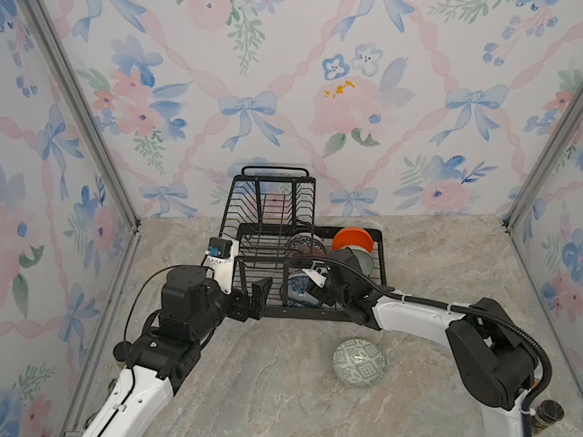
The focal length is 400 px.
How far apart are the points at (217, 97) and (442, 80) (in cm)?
53.8
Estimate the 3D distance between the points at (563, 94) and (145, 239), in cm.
117.1
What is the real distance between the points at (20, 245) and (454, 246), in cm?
107.8
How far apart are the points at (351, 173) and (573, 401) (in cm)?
77.3
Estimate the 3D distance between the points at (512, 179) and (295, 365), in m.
0.823
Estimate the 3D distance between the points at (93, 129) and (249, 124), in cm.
38.6
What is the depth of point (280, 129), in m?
1.033
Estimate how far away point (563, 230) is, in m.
1.036
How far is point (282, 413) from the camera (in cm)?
86.2
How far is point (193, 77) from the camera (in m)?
0.927
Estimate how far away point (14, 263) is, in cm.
74.9
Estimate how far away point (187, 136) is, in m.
1.041
